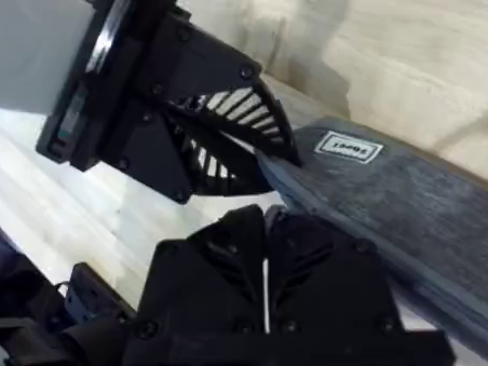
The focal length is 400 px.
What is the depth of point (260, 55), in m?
0.32
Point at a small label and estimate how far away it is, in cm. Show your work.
Position in the image: (350, 148)
Edges: (319, 140), (377, 154)
Span in pixels = √((377 - 319)² + (154 - 140)²) = 60 px
Actual span ≈ 3.6 cm
Depth = focal length × actual span / span in pixels = 400 × 3.6 / 60 = 24.0 cm
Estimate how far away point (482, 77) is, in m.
0.24
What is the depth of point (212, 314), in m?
0.12
